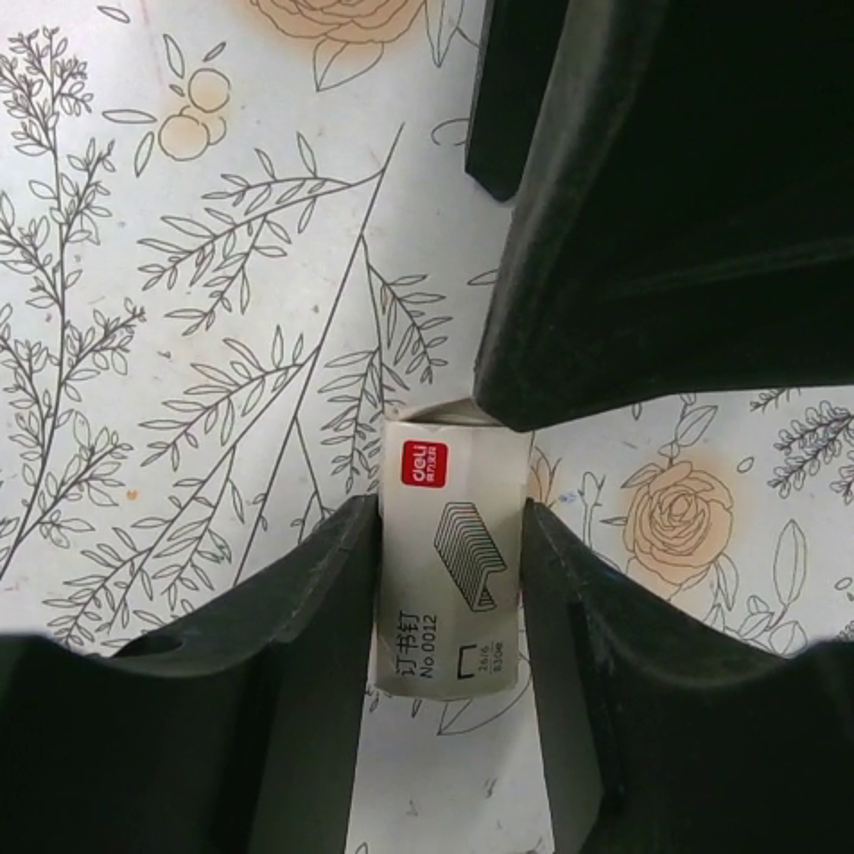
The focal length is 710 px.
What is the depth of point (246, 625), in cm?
8.0
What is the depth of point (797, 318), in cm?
8.3
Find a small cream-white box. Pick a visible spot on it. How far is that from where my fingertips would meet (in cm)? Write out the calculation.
Where the fingertips would meet: at (449, 515), depth ≈ 14.9 cm
Small cream-white box: at (456, 469), depth ≈ 13.2 cm
Forward = object depth − fingertip depth = 13.2 − 14.9 = -1.7 cm
Right of the fingertips ≈ 0.1 cm
Down from the fingertips ≈ -1.1 cm
Straight-line distance = √(forward² + right² + down²) = √((-1.7)² + 0.1² + (-1.1)²) = 2.0 cm
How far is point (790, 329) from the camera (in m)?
0.084
